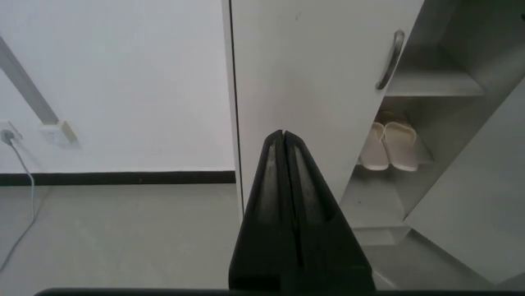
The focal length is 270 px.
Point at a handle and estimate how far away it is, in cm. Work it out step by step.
Pixel: (392, 63)
Edge pixels: (382, 89), (402, 31)
Apparent size = √((402 - 382)² + (89 - 31)²) = 61 px
True size ≈ 8.4 cm
Depth = focal length · true size / apparent size = 270 · 8.4 / 61 = 37.2 cm
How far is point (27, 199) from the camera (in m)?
0.925
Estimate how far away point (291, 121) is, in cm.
43.8
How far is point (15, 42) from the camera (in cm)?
61.5
